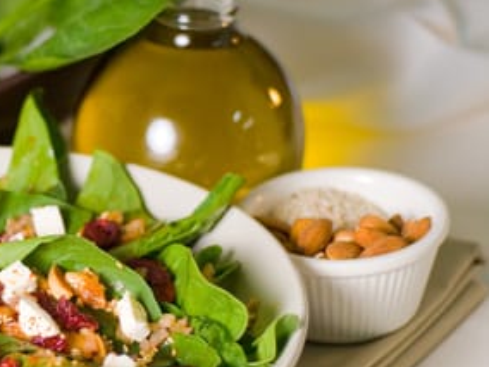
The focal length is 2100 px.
the small white dish at (367, 278) broader than 140 mm -> Nope.
Camera distance of the small white dish at (367, 278) in mm? -> Approximately 899 mm.
